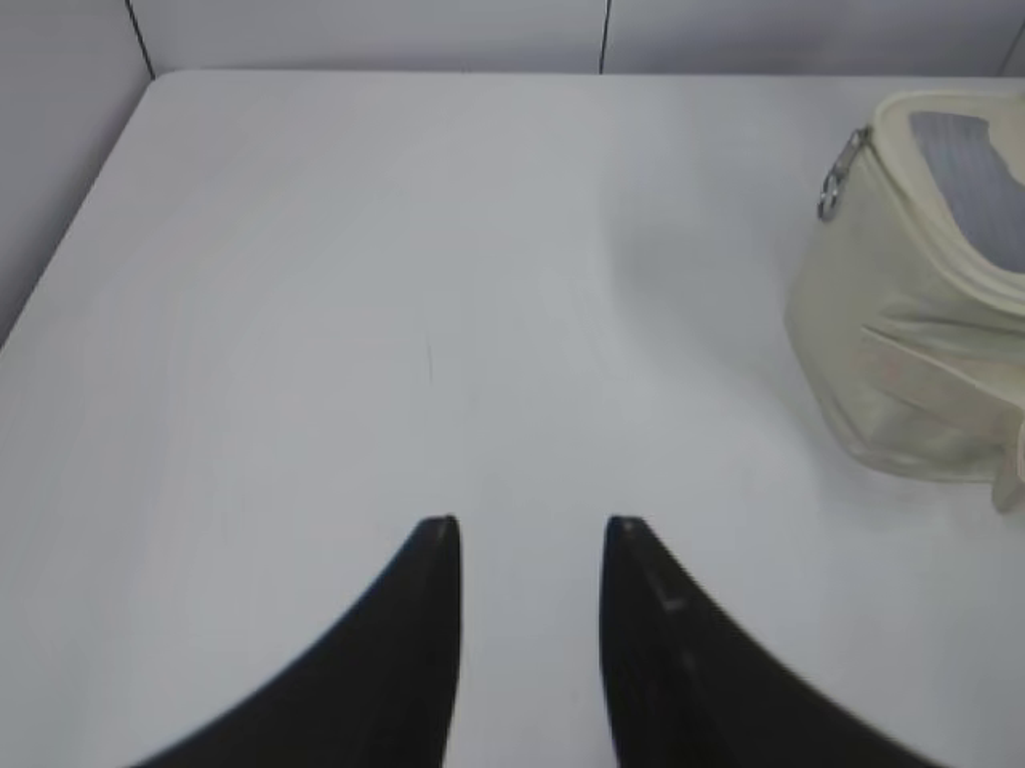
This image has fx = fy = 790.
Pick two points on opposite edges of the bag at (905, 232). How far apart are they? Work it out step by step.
Physical span ≈ 19.5 cm
Opposite edges: (905, 95), (905, 474)
Span in pixels = 474 - 95 = 379 px
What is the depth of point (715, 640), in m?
0.08
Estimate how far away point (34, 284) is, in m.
0.52
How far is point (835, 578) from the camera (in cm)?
37.9
